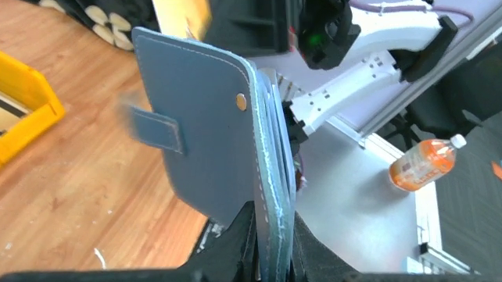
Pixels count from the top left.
(1) The yellow tray located at 0,105 stays where it is. Does the orange bottle need to be moved left or right to reach it?
(a) right (b) left
Solution: (b)
(2) Which direction on screen, down or up, brings the yellow tray located at 0,105 to the orange bottle?
(a) up (b) down
Solution: (b)
(3) Is the orange bottle broader than 20 cm?
(a) No (b) Yes
Solution: (a)
(4) would the orange bottle travel farther from the camera or closer to it on its way to the yellow tray located at 0,105?
(a) farther (b) closer
Solution: (b)
